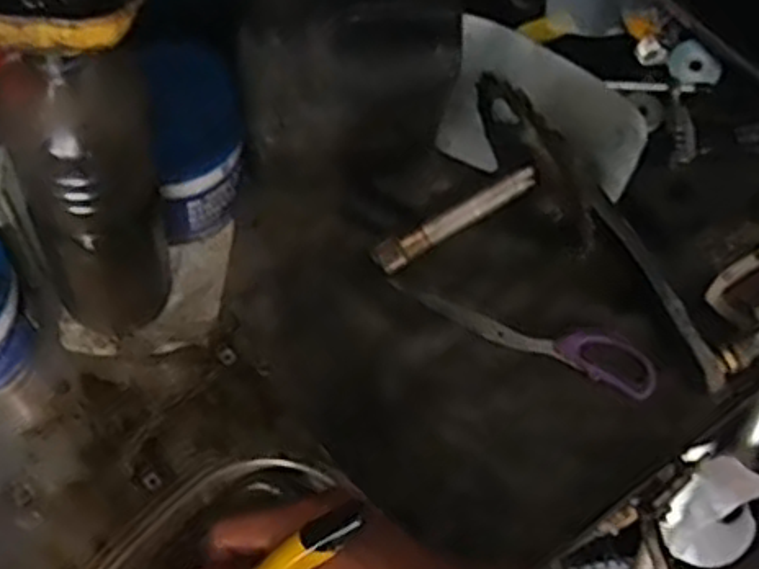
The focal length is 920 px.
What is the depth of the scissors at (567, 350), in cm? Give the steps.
Opposite edges: (392, 280), (657, 389)
Actual size across the view ≈ 20.0 cm
Size in the image = sqrt((657 - 392)^2 + (389 - 280)^2) = 287 px
Distance = focal length * actual size / size in the image = 920 * 20.0 / 287 = 64.1 cm
